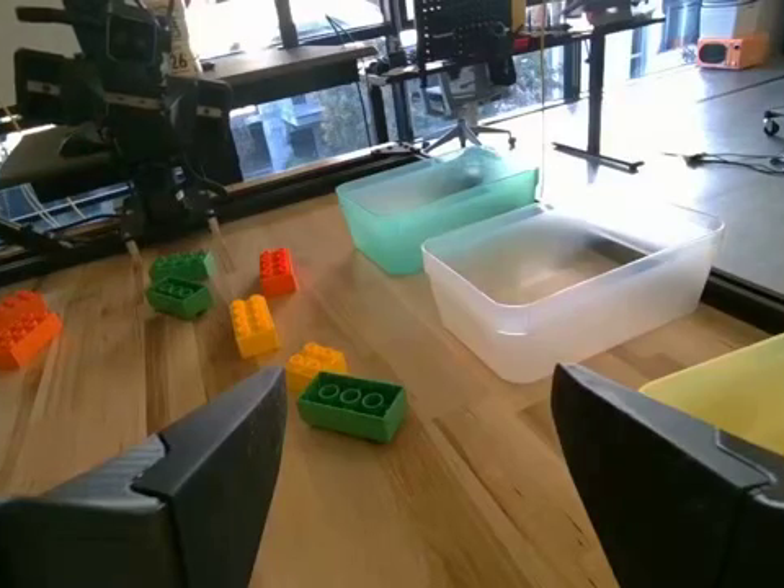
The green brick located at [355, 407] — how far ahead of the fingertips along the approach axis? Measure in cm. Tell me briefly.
Roughly 18.8cm.
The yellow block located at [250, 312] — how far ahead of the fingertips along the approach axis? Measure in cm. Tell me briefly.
Roughly 32.6cm.
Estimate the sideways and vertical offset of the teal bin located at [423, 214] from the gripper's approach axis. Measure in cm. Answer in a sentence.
The alignment correction needed for the teal bin located at [423, 214] in gripper coordinates is 3.4cm to the right and 4.6cm down.
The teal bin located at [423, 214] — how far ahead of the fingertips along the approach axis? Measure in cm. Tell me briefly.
Roughly 38.9cm.
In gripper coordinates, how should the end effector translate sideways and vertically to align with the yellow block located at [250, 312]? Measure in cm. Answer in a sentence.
The gripper should go 11.8cm to the left and 11.8cm down.
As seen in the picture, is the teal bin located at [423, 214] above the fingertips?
Yes.
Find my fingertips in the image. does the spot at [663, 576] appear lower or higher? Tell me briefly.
The spot at [663, 576] is lower in the image.
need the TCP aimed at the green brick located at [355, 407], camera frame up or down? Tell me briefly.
In the picture, down.
